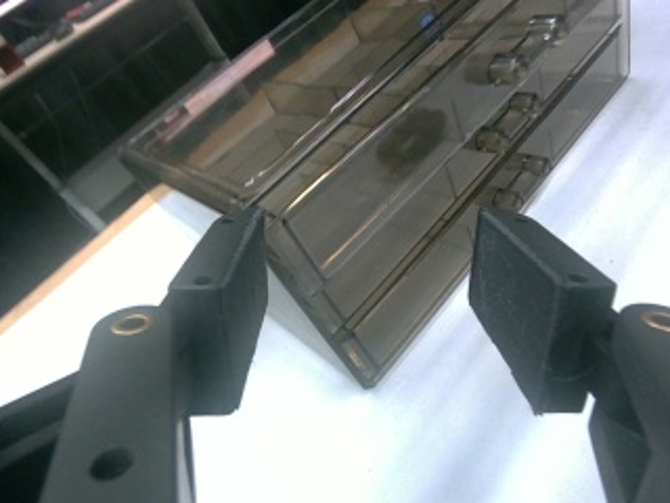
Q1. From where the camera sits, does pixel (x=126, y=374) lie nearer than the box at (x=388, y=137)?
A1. Yes

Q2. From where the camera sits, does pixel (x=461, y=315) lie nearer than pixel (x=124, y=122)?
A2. Yes

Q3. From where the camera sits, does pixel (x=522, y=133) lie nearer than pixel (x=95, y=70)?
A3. Yes

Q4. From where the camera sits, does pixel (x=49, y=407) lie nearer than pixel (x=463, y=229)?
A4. Yes

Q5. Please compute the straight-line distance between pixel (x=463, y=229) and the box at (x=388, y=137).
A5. 0.065 m

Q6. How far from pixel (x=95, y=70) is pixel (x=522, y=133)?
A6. 1.927 m

